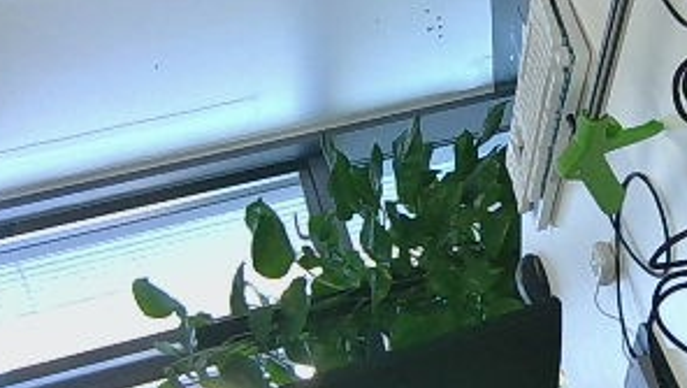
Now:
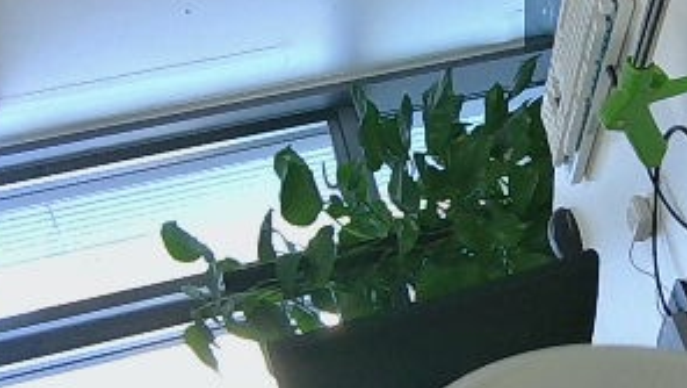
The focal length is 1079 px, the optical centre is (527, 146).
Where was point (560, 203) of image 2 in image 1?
[528, 249]
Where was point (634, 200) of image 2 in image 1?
[597, 245]
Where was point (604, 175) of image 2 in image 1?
[568, 221]
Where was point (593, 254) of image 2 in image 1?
[555, 302]
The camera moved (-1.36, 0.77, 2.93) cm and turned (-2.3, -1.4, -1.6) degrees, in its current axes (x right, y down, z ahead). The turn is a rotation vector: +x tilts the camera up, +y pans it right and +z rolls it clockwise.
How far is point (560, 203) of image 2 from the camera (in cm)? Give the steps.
Match in image 1: (528, 249)
Lens distortion: small
With the camera's turn undone = (528, 249) rotated by (2.3, 1.4, 1.6) degrees = (552, 206)
Shift in x = 552 - 560 = -8 px, too small to triangulate
Depth ≈ 169.5 cm
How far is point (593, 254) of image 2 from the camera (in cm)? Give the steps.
Match in image 1: (555, 302)
Lens distortion: small
With the camera's turn undone = (555, 302) rotated by (2.3, 1.4, 1.6) degrees = (577, 259)
Shift in x = 577 - 593 = -16 px
Pixels from centre = 577 - 527 = 50 px
Depth = (focal length * move right - pixels from centre * move ahead) / shift = (1079 * (-1.36) - 50 * 2.93) / (-16) = (-1467.44 - 146.5) / (-16) = -1613.94 / (-16) = 100.9 cm
